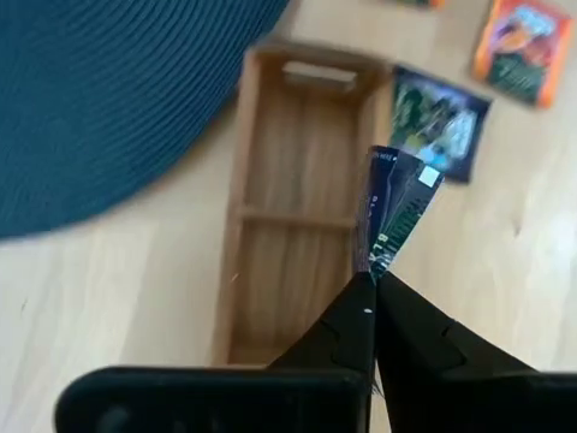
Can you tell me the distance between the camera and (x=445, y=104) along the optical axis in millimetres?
257

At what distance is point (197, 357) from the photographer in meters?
0.226

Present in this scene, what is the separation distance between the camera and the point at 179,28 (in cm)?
23.5

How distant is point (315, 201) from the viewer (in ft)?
0.769

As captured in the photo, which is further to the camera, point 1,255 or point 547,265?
point 547,265

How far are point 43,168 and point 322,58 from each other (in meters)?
0.159

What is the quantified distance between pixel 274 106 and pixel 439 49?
0.413 feet

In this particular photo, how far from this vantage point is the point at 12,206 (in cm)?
21.5

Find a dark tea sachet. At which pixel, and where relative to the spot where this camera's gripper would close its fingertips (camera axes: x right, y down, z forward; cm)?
[398, 217], offset (1.0, -2.0, -0.3)

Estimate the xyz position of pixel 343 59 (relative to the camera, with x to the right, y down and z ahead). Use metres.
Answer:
(0.027, -0.076, 0.188)

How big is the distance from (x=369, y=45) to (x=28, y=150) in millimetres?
210

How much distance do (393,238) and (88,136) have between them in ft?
0.619

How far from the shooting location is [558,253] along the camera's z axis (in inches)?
10.37

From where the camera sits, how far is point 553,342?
25.8 centimetres

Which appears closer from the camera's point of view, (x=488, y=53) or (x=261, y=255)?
(x=261, y=255)

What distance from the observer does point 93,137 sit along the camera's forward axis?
223mm

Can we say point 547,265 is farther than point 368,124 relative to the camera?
Yes

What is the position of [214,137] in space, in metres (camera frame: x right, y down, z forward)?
(-0.043, -0.047, 0.237)

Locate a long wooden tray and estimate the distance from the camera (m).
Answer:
(297,217), 0.232 m
